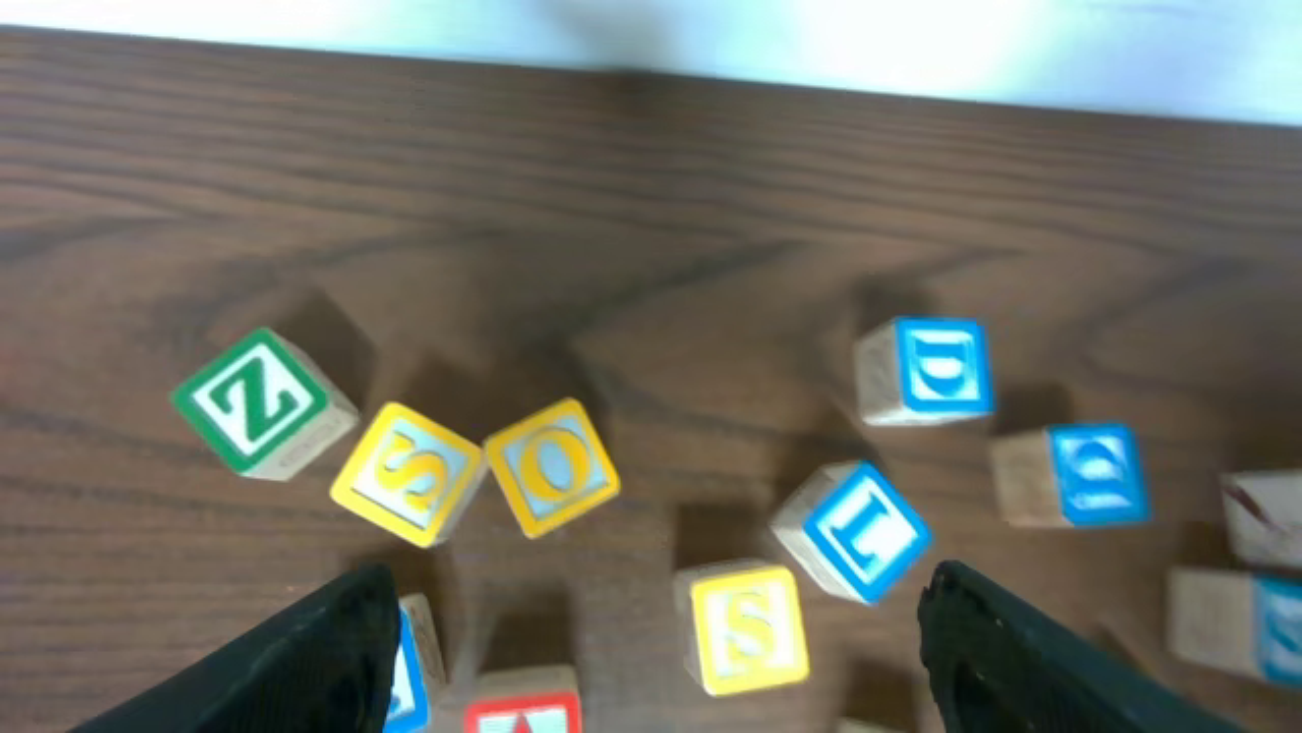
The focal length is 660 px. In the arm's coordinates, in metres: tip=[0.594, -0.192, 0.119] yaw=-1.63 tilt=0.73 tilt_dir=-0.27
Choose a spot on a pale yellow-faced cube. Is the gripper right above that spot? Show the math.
Pale yellow-faced cube: at (735, 597)
Where the gripper would land: (582, 566)
Error right in the image: about 0.040 m
Error up in the image: about -0.007 m
Image right, in the arm's axes = (cos(yaw), sin(yaw)) = (cos(-1.63), sin(-1.63)) = (-0.059, -0.998)
Image up, in the arm's axes = (-sin(yaw), cos(yaw)) = (0.998, -0.059)
Move = error right * image right + error up * image up = 0.040 * (-0.059, -0.998) + (-0.007) * (0.998, -0.059) = (-0.009, -0.040) m
Goal = tip + move = (0.594, -0.192) + (-0.009, -0.040) = (0.585, -0.232) m
Length of the move = sqrt((-0.009)^2 + (-0.040)^2) = 0.041 m
Lined up (within 0.02 m)? 0.041 >= 0.02, so no
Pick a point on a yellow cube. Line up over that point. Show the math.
Yellow cube: at (413, 471)
Where the gripper would land: (582, 566)
Error right in the image: about -0.049 m
Error up in the image: about 0.026 m
Image right, in the arm's axes = (cos(yaw), sin(yaw)) = (cos(-1.63), sin(-1.63)) = (-0.059, -0.998)
Image up, in the arm's axes = (-sin(yaw), cos(yaw)) = (0.998, -0.059)
Move = error right * image right + error up * image up = -0.049 * (-0.059, -0.998) + 0.026 * (0.998, -0.059) = (0.029, 0.047) m
Goal = tip + move = (0.594, -0.192) + (0.029, 0.047) = (0.623, -0.145) m
Length of the move = sqrt(0.029^2 + 0.047^2) = 0.055 m
Lined up to begin with (within 0.02 m)? 0.055 >= 0.02, so no
